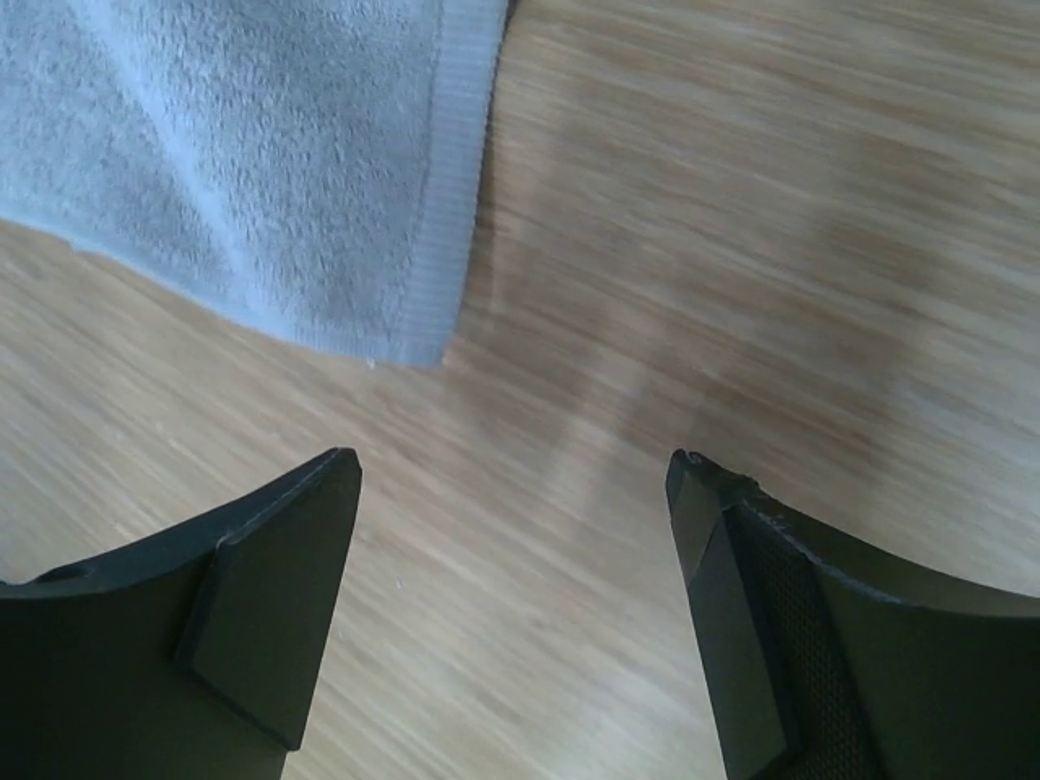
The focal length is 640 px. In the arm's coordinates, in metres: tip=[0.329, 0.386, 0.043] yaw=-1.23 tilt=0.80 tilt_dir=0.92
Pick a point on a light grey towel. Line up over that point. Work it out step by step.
Light grey towel: at (272, 155)
Where the gripper would land: (555, 439)
Gap right in the image ≈ -0.049 m
Gap up in the image ≈ 0.069 m
Image right, in the arm's axes = (cos(yaw), sin(yaw)) = (cos(-1.23), sin(-1.23)) = (0.334, -0.942)
Image up, in the arm's axes = (-sin(yaw), cos(yaw)) = (0.942, 0.334)
Move = gap right × image right + gap up × image up = -0.049 × (0.334, -0.942) + 0.069 × (0.942, 0.334) = (0.049, 0.069) m
New position = tip + move = (0.329, 0.386) + (0.049, 0.069) = (0.378, 0.455) m
Distance to move = √(0.049² + 0.069²) = 0.085 m
Already lined up (within 0.02 m)? 0.085 ≥ 0.02, so no
